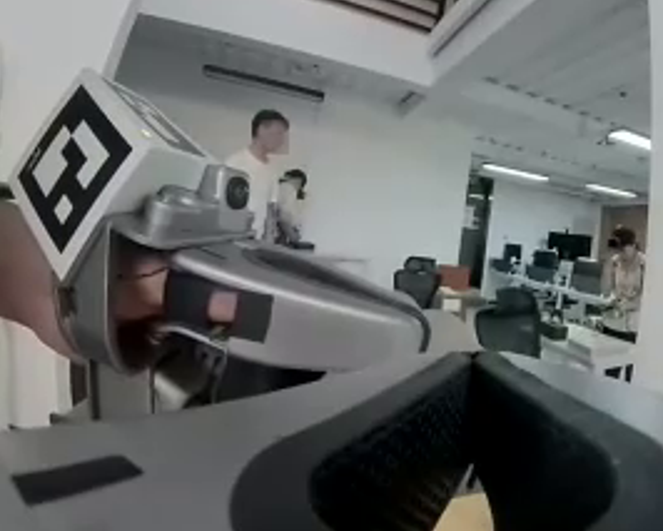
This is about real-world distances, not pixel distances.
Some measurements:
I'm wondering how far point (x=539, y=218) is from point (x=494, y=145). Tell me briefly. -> The Euclidean distance from point (x=494, y=145) to point (x=539, y=218) measures 1.35 meters.
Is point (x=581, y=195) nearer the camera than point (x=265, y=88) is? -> No.
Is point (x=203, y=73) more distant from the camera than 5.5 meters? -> No.
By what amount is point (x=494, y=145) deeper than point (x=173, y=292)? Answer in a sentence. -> Measured from the camera, point (x=494, y=145) sits behind point (x=173, y=292) by 4.11 meters.
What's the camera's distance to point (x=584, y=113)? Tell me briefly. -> The camera sees point (x=584, y=113) at a depth of 3.01 meters.
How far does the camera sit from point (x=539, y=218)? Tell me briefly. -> Point (x=539, y=218) has a depth from the camera of 4.76 meters.
